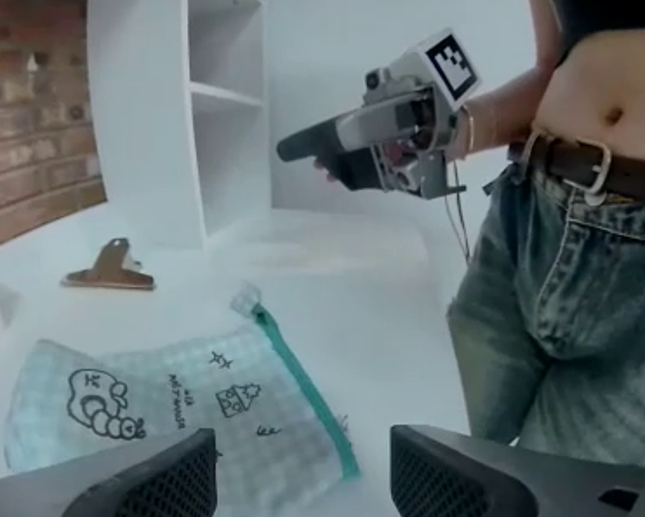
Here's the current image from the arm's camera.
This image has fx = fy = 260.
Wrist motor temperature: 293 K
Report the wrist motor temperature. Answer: The wrist motor temperature is 293 K.
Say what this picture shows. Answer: A person in jeans holds a gripper device over a white surface with a checked zip pouch and a metal clip on it.
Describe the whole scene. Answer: A pale blue-green checked pouch with black drawings and a green zip edge lies on a white surface, with a brownish metal clip behind it. White shelving and a brick wall are in the background, and a person in jeans and a dark belt stands on the right with a gripper device on their hand. Two dark gripper fingers reach in from the bottom of the view.
which one closer to camera, the spot at (280, 477) or the spot at (430, 94)? Answer: The spot at (280, 477)
Of the spot at (418, 322) and the pouch at (172, 406), which sits deeper in the scene? Answer: The spot at (418, 322)
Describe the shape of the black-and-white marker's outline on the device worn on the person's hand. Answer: The marker is square.
